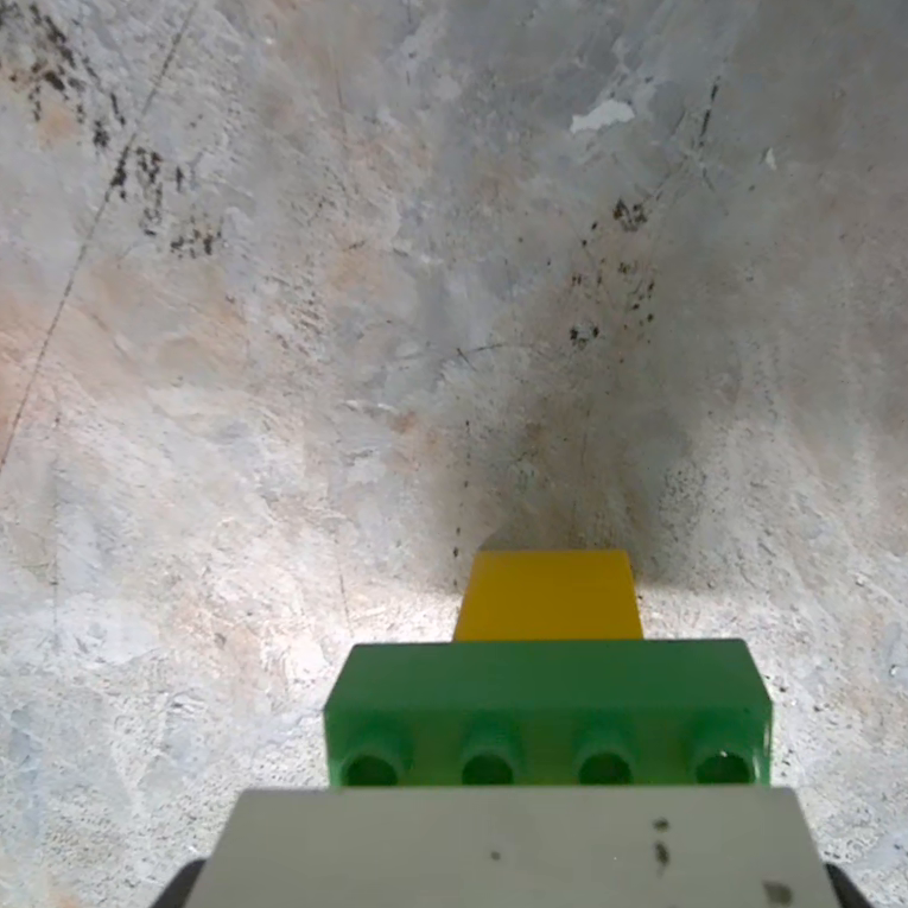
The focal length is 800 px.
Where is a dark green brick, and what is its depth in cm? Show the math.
Position in the image: (444, 712)
Edges: (324, 714), (770, 711)
Span in the image = √((770 − 324)² + (714 − 711)²) = 446 px
True span ≈ 6.0 cm
Depth = focal length × true span / span in the image = 800 × 6.0 / 446 = 10.8 cm
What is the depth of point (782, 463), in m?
0.16
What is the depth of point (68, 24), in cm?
14.5
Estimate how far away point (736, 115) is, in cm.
14.6
